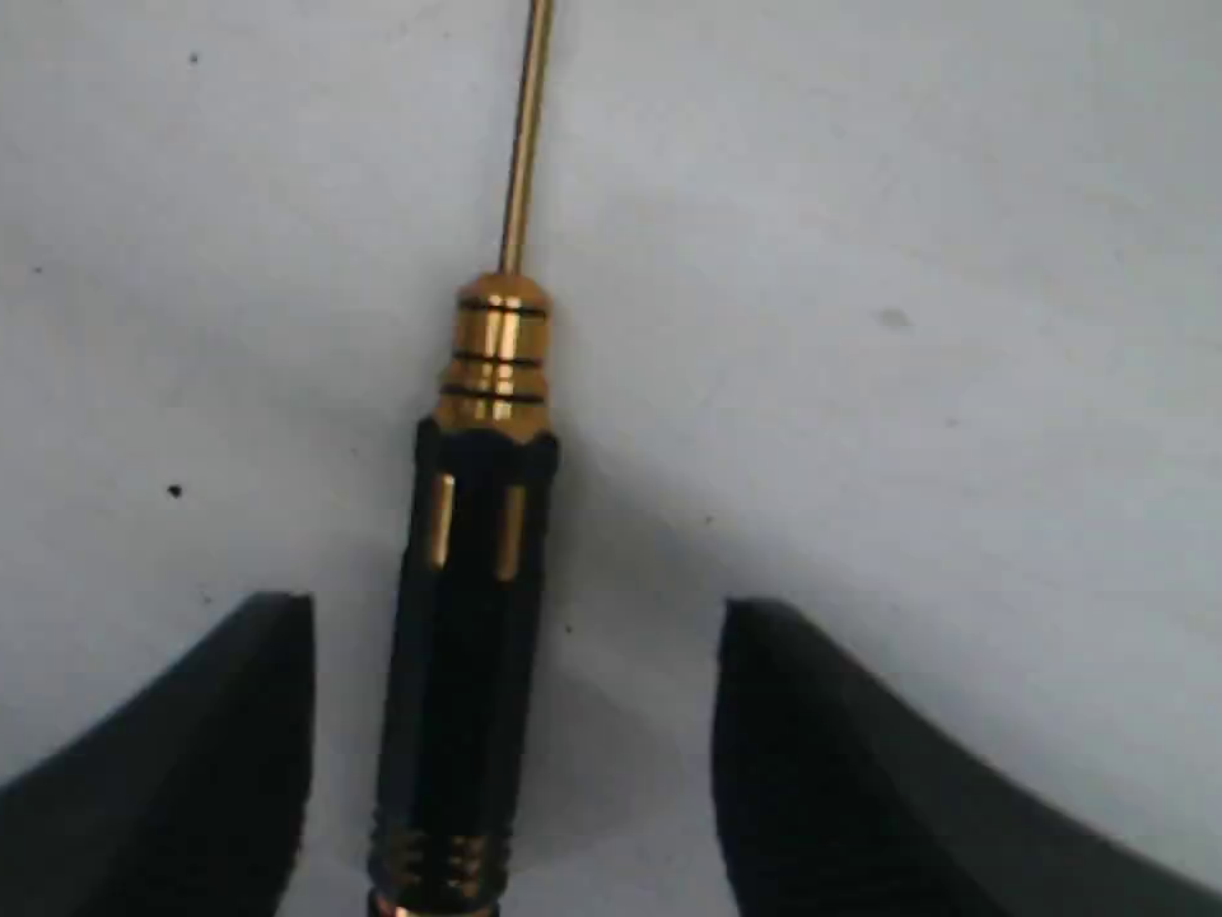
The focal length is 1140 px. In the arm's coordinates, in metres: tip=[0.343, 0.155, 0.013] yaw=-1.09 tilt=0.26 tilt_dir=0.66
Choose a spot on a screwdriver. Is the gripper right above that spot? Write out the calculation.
Screwdriver: pixel (470, 599)
Where the gripper would land: (520, 626)
Offset right in the picture: about -0.006 m
Offset up in the picture: about 0.003 m
Picture right, in the arm's axes = (cos(yaw), sin(yaw)) = (cos(-1.09), sin(-1.09)) = (0.462, -0.887)
Picture up, in the arm's axes = (-sin(yaw), cos(yaw)) = (0.887, 0.462)
Move = offset right * picture right + offset up * picture up = -0.006 * (0.462, -0.887) + 0.003 * (0.887, 0.462) = (0.000, 0.007) m
New position = tip + move = (0.343, 0.155) + (0.000, 0.007) = (0.343, 0.162) m
Distance to move = sqrt(0.000^2 + 0.007^2) = 0.007 m
Lined up (within 0.02 m)? 0.007 < 0.02, so yes
